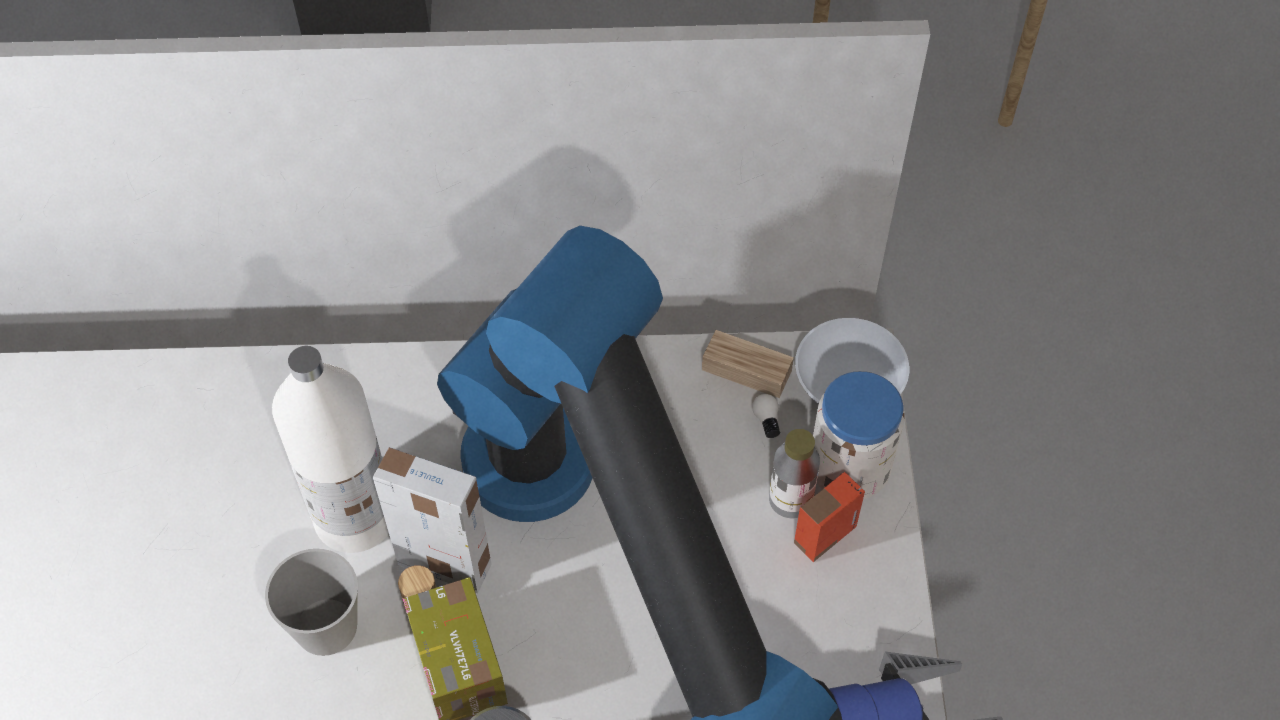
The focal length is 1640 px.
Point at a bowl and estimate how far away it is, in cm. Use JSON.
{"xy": [849, 354], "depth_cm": 186.2}
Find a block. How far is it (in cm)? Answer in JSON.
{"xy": [747, 363], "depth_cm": 182.6}
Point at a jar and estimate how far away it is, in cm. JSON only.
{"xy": [858, 430], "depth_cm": 166.1}
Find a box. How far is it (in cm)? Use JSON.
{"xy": [433, 517], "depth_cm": 158.8}
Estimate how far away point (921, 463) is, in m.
2.754
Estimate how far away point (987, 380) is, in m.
2.842
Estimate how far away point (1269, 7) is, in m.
3.319
